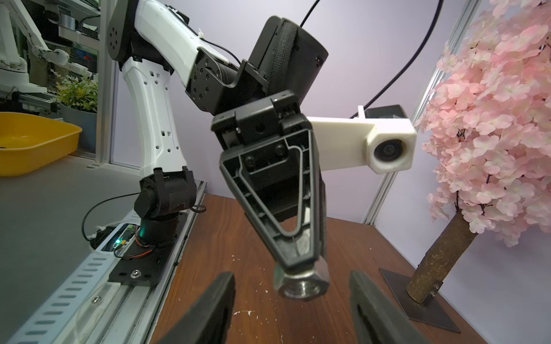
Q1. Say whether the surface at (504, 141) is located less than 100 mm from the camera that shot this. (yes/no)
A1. no

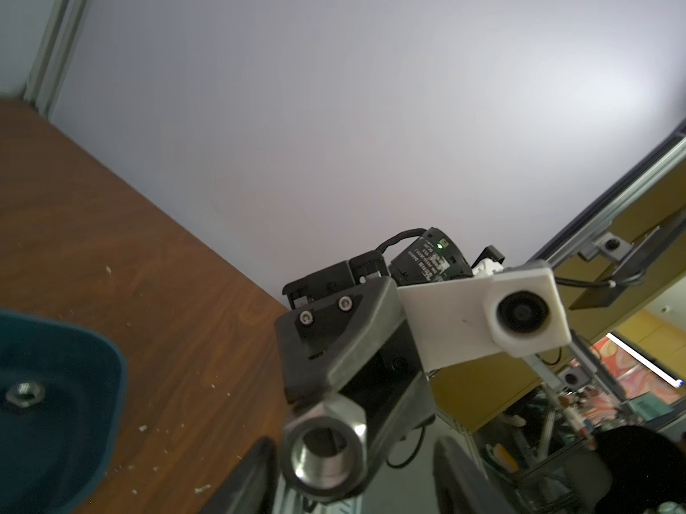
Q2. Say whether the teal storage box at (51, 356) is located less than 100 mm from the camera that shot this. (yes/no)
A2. no

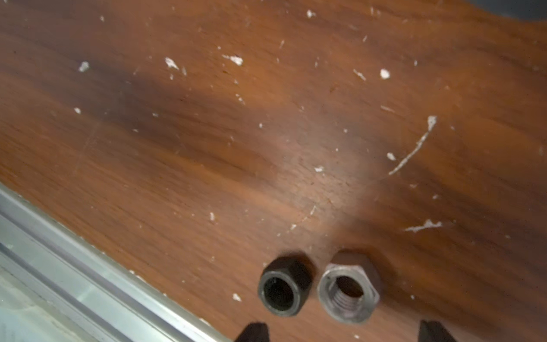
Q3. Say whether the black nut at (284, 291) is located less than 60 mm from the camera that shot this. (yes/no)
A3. no

